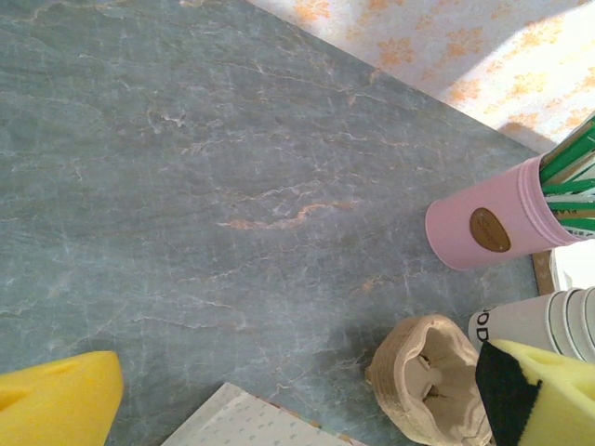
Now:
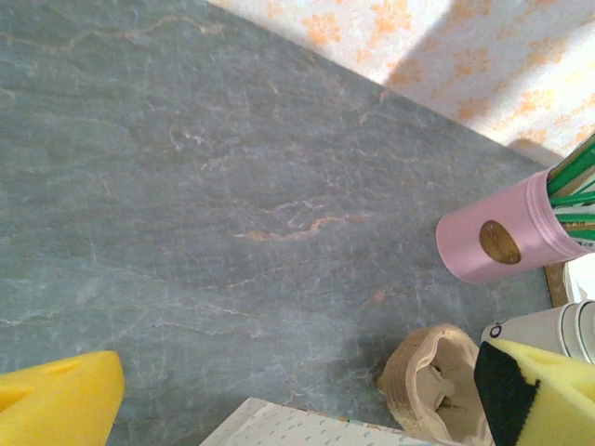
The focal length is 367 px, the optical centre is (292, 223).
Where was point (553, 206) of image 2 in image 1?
[545, 194]
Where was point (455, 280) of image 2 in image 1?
[443, 267]
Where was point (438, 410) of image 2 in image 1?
[425, 399]
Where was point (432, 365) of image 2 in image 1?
[420, 355]
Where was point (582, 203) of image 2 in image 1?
[574, 192]
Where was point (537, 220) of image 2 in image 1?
[529, 208]
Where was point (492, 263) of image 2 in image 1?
[481, 250]
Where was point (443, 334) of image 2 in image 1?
[432, 324]
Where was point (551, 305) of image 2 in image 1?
[537, 291]
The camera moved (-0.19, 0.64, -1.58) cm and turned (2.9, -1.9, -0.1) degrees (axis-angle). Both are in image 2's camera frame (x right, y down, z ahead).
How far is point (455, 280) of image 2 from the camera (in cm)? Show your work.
Same point in image 1: (443, 267)
Lens distortion: small
With the camera's turn undone = (443, 267) rotated by (-2.9, 1.9, 0.1) degrees = (459, 287)
Shift in y = 287 - 280 = 7 px, too small to triangulate
Depth ~ 49.8 cm
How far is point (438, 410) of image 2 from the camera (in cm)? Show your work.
Same point in image 1: (425, 399)
Lens distortion: small
With the camera's turn undone = (425, 399) rotated by (-2.9, 1.9, 0.1) degrees = (442, 425)
Shift in y = 425 - 410 = 15 px
Pixels from centre = 425 - 223 = 202 px
Depth = (focal length * move down - pixels from centre * move ahead) / shift = (367 * 0.64 - 202 * (-1.58)) / 15 = (234.88 - (-319.16)) / 15 = 554.04 / 15 = 36.9 cm
